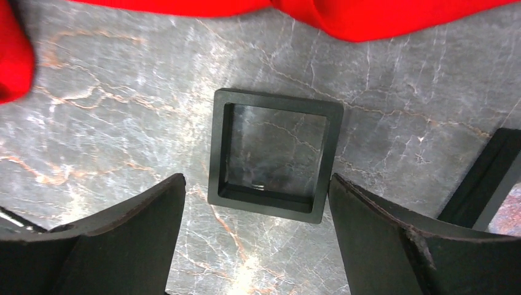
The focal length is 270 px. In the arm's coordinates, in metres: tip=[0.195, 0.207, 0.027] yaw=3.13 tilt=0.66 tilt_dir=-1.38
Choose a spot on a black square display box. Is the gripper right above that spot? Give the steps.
Black square display box: at (277, 204)
Spot straight below the gripper: (262, 166)
Gap right in the image ≈ 0.011 m
Gap up in the image ≈ -0.020 m
Image right, in the arm's axes = (cos(yaw), sin(yaw)) = (cos(3.13), sin(3.13)) = (-1.000, 0.012)
Image up, in the arm's axes = (-sin(yaw), cos(yaw)) = (-0.012, -1.000)
Move = gap right × image right + gap up × image up = 0.011 × (-1.000, 0.012) + (-0.020) × (-0.012, -1.000) = (-0.011, 0.020) m
Target = tip + move = (0.195, 0.207) + (-0.011, 0.020) = (0.184, 0.227) m
Length of the move = √((-0.011)² + 0.020²) = 0.023 m
Lined up (within 0.02 m)? 0.023 ≥ 0.02, so no
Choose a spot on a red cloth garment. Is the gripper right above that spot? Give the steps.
Red cloth garment: at (16, 55)
Spot straight below the gripper: (262, 166)
Gap right in the image ≈ -0.157 m
Gap up in the image ≈ 0.069 m
Image right, in the arm's axes = (cos(yaw), sin(yaw)) = (cos(3.13), sin(3.13)) = (-1.000, 0.012)
Image up, in the arm's axes = (-sin(yaw), cos(yaw)) = (-0.012, -1.000)
Move = gap right × image right + gap up × image up = -0.157 × (-1.000, 0.012) + 0.069 × (-0.012, -1.000) = (0.156, -0.071) m
Target = tip + move = (0.195, 0.207) + (0.156, -0.071) = (0.351, 0.136) m
Length of the move = √(0.156² + (-0.071)²) = 0.171 m
Lined up (within 0.02 m)? 0.171 ≥ 0.02, so no
